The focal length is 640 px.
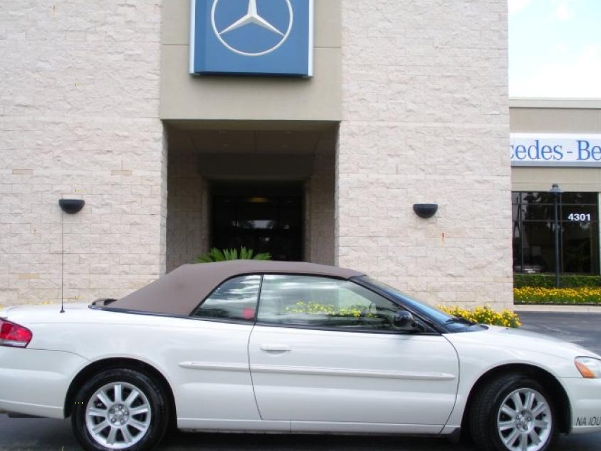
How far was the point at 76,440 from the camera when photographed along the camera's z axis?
5225 mm

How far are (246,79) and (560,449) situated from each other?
30.4 feet

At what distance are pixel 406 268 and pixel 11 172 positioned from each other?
797 cm

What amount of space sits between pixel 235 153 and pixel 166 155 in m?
5.33

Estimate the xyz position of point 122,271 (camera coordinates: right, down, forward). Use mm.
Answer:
(-3460, 886, 12397)

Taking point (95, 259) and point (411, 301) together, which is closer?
point (411, 301)

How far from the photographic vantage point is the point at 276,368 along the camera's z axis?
4.71 metres

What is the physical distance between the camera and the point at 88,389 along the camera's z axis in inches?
184

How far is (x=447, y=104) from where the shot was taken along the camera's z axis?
1290cm

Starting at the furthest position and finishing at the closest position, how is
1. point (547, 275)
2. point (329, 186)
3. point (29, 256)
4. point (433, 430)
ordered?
point (547, 275) > point (329, 186) > point (29, 256) > point (433, 430)

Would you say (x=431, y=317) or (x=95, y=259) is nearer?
(x=431, y=317)

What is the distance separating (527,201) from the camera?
23.7 metres

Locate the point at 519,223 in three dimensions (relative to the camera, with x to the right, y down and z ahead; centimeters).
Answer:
(812, -7, 2374)

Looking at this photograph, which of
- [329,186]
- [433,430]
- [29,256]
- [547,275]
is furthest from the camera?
[547,275]

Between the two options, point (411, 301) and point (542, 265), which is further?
point (542, 265)

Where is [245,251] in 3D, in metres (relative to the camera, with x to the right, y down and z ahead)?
(-1.06, 0.50, 12.29)

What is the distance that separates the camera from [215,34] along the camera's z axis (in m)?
12.3

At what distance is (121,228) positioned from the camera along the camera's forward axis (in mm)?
12445

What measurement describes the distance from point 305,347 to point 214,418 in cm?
85

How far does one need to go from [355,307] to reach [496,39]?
32.0 ft

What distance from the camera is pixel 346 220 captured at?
12.7 m

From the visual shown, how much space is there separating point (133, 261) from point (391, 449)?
8352 millimetres

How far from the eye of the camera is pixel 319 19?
1274cm
